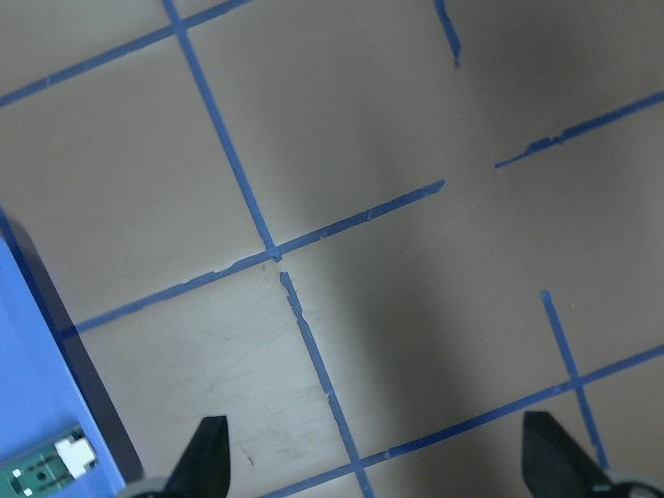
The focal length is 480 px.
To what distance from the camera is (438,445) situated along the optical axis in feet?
1.64

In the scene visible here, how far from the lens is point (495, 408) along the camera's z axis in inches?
19.60

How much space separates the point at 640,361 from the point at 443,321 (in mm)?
210

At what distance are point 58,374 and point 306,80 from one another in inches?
14.81

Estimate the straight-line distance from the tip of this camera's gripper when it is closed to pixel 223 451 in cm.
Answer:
4.9

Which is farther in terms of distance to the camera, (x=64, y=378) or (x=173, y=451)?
(x=173, y=451)

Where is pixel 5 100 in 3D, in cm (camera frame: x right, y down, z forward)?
(-32.2, -14.4, 46.5)

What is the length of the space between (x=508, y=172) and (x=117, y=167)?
387 mm

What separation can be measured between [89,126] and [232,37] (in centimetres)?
16.4

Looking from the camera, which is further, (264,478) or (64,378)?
(264,478)

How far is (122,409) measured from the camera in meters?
0.49

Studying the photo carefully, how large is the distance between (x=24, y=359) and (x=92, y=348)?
71mm

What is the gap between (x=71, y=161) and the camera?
47.2 centimetres

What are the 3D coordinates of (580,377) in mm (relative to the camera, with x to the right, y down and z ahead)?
(252, 134, 496)

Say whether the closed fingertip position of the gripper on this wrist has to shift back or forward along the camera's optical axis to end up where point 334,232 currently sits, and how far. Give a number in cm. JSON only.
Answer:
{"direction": "forward", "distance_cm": 32.0}

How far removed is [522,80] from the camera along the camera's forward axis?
0.47m

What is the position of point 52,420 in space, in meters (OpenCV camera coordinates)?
(-0.293, 0.178, 0.492)

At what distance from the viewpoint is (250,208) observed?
1.565 feet

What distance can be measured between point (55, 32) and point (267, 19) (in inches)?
8.04

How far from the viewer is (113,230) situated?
0.48 m

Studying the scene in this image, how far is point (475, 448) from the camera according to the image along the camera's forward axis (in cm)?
50.1

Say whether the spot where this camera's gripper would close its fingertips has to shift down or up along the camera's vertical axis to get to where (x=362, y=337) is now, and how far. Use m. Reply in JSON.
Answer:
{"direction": "down", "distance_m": 0.033}

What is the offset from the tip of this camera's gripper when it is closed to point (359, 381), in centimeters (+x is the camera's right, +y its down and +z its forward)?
(1.2, 7.9, 33.4)

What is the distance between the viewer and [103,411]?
0.49 meters
